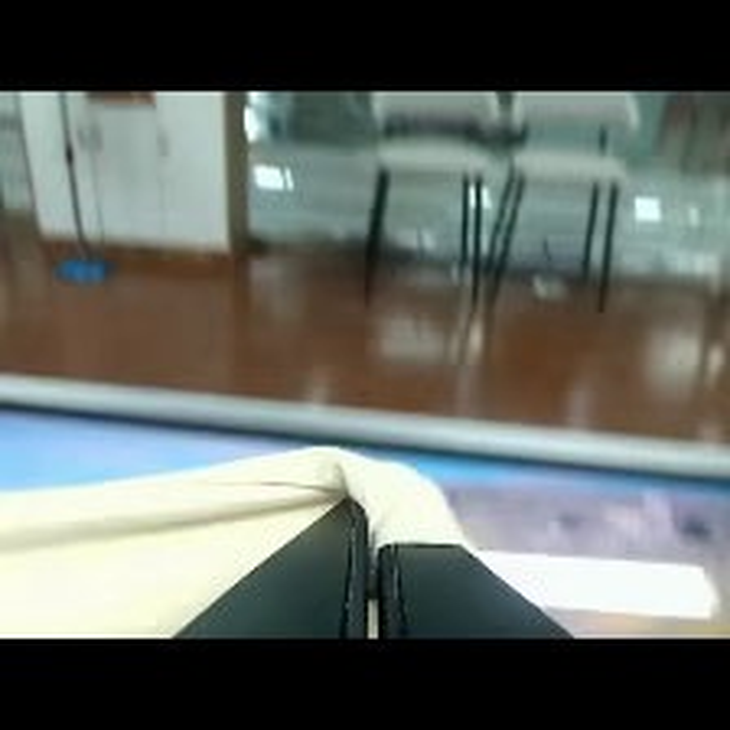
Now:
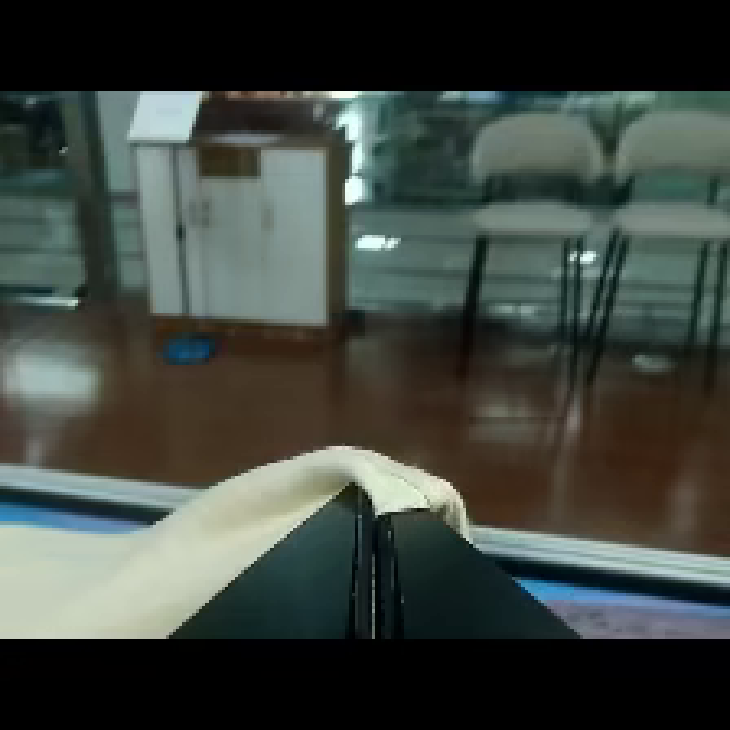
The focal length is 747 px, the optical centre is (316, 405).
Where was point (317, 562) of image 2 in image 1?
on the gripper
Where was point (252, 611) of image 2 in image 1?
on the gripper
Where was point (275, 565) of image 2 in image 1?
on the gripper
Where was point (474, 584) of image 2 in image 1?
on the gripper
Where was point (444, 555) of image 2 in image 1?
on the gripper
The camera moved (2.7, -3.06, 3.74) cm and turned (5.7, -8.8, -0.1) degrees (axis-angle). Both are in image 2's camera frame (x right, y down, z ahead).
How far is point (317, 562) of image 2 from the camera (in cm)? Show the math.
Match in image 1: it moves with the camera, so can't triangulate
Estimated depth ≈ 13.0 cm
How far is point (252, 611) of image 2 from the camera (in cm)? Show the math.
Match in image 1: it moves with the camera, so can't triangulate
Estimated depth ≈ 11.1 cm
